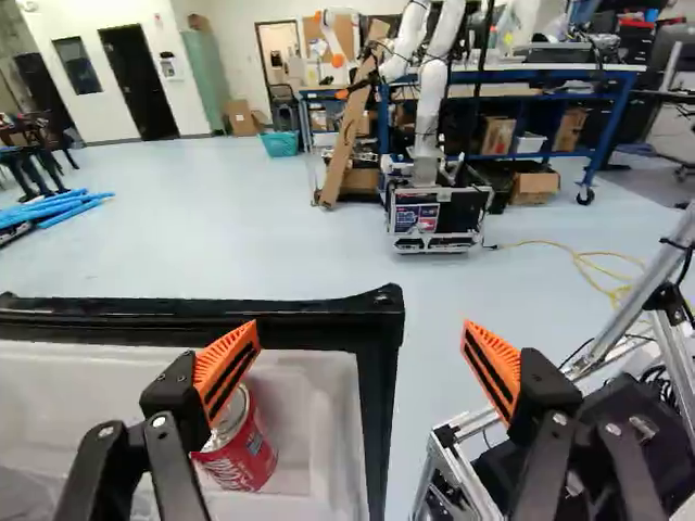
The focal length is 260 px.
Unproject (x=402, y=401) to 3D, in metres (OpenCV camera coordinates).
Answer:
(0.160, 0.467, 0.931)

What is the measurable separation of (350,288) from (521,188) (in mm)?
1731

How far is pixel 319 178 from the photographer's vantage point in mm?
2996

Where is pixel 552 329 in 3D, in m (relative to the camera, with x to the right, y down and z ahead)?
(0.886, 0.266, 1.174)

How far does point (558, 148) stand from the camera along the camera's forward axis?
207.0cm

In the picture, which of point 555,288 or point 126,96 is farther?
point 126,96

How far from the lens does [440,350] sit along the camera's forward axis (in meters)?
1.10

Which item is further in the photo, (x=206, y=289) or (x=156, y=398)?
(x=206, y=289)

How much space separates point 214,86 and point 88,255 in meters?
4.95

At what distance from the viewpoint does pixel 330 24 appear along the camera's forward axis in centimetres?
388.3

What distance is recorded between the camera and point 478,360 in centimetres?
15.6

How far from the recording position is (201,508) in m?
0.08

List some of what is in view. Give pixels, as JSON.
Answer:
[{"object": "red can", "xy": [244, 456]}, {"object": "blue workbench", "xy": [619, 114]}]

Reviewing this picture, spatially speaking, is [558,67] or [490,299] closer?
[490,299]

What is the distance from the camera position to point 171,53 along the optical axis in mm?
4615

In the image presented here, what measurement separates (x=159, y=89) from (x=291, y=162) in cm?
382.2

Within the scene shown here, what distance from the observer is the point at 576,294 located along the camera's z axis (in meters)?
1.35

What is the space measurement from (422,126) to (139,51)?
634.8 cm
